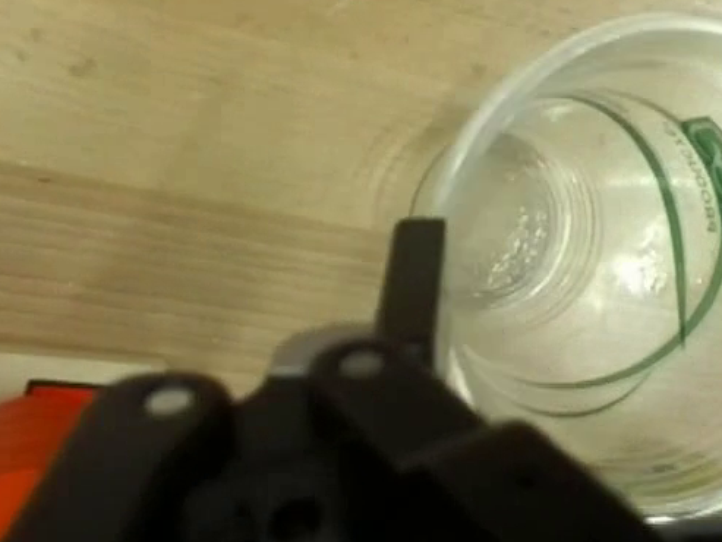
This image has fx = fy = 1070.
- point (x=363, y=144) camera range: 11.3 in.
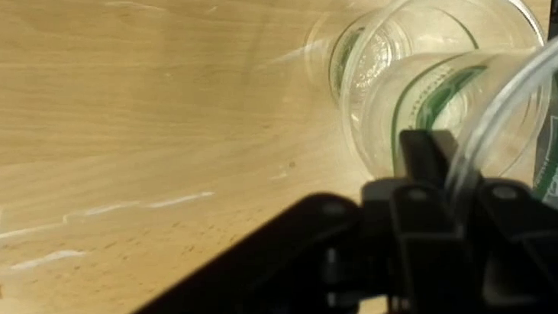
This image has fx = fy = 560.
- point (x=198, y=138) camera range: 12.4 in.
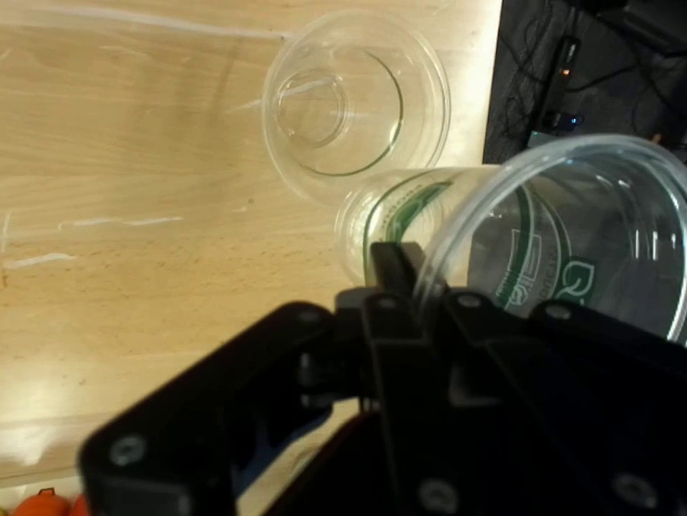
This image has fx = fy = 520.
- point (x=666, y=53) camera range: 57.1 in.
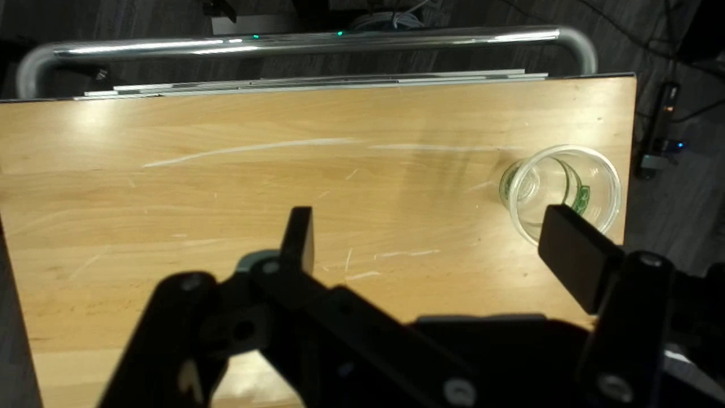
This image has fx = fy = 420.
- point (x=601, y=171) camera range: 18.3 in.
